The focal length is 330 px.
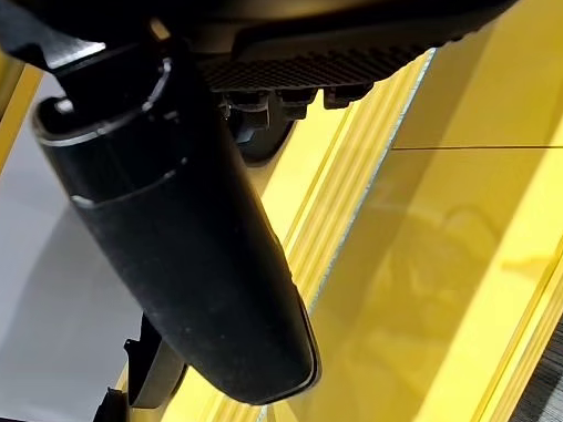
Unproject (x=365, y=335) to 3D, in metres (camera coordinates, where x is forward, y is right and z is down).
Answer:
(0.670, 0.164, 0.245)

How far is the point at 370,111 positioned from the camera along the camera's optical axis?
0.281m

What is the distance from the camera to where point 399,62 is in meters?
0.069

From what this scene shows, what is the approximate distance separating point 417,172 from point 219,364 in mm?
707

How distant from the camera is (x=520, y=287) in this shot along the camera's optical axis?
443mm

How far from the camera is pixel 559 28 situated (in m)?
0.542

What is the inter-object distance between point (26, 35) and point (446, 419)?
0.578 meters

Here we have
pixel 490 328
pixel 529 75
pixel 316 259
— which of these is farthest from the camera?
pixel 529 75

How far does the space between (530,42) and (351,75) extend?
2.299ft

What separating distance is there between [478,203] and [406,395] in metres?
0.325

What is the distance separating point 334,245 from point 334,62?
0.747ft

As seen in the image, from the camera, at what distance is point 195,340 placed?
71 mm

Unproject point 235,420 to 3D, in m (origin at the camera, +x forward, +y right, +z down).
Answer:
(0.270, -0.038, 0.170)

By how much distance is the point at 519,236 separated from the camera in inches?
18.58

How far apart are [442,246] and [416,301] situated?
0.105m

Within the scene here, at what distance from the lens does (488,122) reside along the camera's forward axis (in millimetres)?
602

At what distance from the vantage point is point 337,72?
7.1 cm

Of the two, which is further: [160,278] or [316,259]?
[316,259]

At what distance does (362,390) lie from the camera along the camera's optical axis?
621 mm

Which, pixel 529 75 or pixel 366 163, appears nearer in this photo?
pixel 366 163

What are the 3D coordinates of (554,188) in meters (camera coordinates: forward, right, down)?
(0.455, 0.354, -0.029)

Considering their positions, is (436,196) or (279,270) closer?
(279,270)

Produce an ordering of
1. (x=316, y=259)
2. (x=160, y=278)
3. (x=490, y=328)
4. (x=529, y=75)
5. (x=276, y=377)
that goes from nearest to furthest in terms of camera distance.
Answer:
(x=160, y=278), (x=276, y=377), (x=316, y=259), (x=490, y=328), (x=529, y=75)
